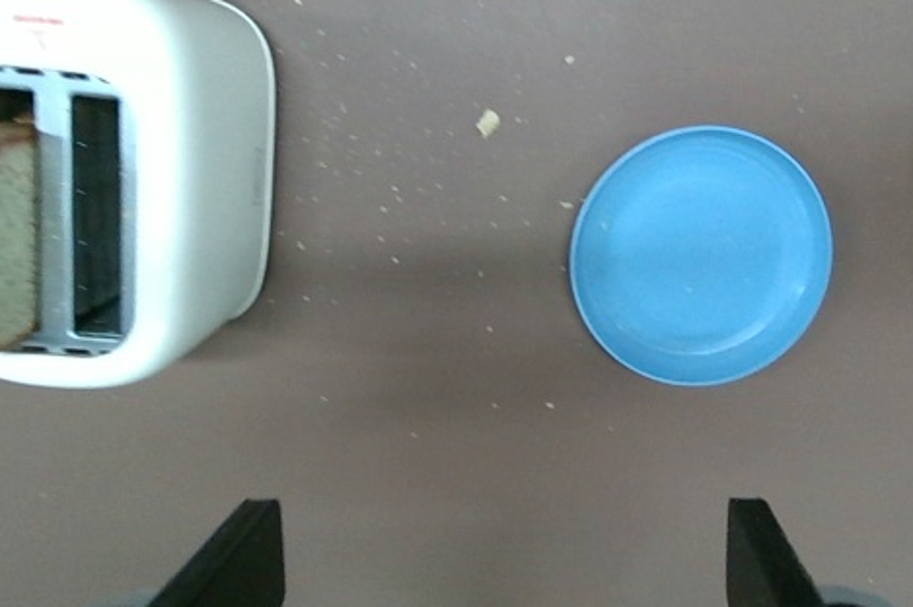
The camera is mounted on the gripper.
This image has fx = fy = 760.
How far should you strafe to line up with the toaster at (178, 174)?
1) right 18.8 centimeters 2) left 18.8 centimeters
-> 2)
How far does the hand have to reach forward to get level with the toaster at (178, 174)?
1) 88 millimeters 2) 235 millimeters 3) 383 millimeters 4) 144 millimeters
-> 2)
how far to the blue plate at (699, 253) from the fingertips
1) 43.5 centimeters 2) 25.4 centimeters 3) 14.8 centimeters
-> 1)
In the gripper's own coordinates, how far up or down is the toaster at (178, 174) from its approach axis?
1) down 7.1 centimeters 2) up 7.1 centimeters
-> 2)
